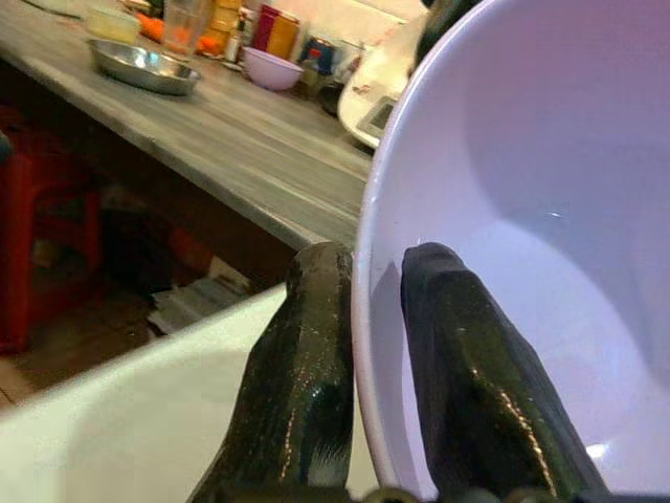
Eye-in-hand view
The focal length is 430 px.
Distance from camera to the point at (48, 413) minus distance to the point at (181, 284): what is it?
-108.2 cm
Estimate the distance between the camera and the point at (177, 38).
85.7 cm
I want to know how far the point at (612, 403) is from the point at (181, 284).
122.8 cm
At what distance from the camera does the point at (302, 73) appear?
104.1 cm
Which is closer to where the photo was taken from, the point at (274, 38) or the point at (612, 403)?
the point at (612, 403)
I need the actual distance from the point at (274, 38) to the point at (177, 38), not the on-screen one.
27.6 cm
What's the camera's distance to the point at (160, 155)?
43.6 cm
